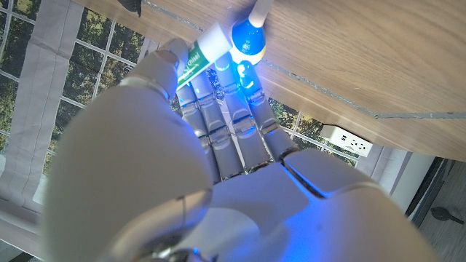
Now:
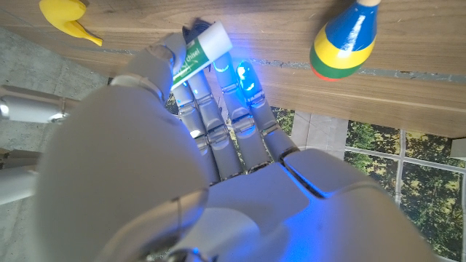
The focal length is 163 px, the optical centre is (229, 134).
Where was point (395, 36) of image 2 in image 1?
[285, 48]
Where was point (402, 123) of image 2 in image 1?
[299, 108]
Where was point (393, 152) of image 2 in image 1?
[290, 127]
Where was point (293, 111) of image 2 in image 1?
hidden
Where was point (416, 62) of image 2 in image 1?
[298, 70]
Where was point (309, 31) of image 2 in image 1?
[230, 19]
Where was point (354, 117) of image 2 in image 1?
[272, 96]
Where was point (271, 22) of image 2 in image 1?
out of view
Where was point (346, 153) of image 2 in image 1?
hidden
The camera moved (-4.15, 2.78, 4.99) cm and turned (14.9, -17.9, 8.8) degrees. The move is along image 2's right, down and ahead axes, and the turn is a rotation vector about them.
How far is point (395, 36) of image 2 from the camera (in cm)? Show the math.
Match in image 1: (285, 48)
Lens distortion: small, but non-square pixels can throw off triangulation
Depth ≈ 18.1 cm
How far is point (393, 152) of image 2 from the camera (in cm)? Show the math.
Match in image 1: (290, 127)
Lens distortion: small
Corrected for the turn = (290, 127) rotated by (-14.9, 17.9, -8.8) degrees = (361, 157)
Disparity in x = 361 - 393 = -32 px
Pixels from centre = 361 - 229 = 132 px
Depth = (focal length * move right - pixels from centre * move ahead) / disparity = (163 * (-4.15) - 132 * 4.99) / (-32) = (-676.45 - 658.68) / (-32) = -1335.13 / (-32) = 41.7 cm
